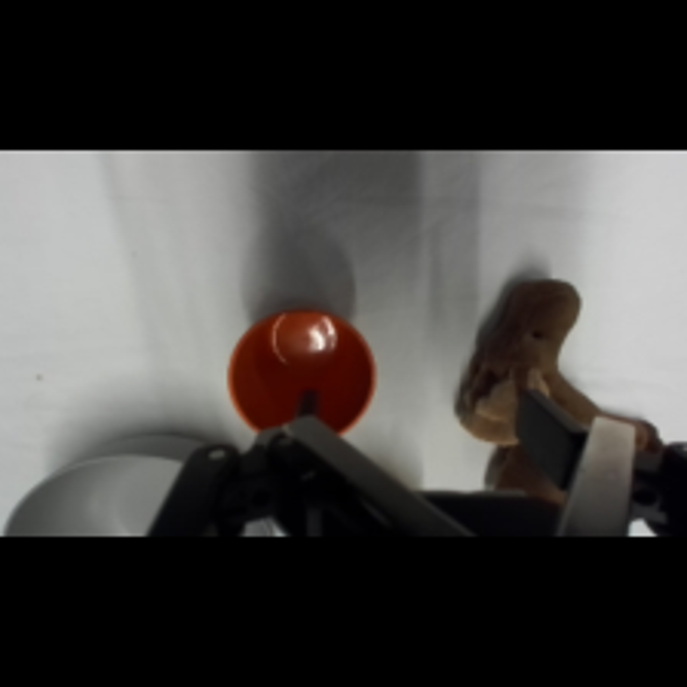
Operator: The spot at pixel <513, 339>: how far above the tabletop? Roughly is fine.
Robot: 3 cm.
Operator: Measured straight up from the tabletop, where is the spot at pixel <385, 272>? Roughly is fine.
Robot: 0 cm.
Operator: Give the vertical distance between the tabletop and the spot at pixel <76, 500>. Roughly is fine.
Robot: 2 cm.
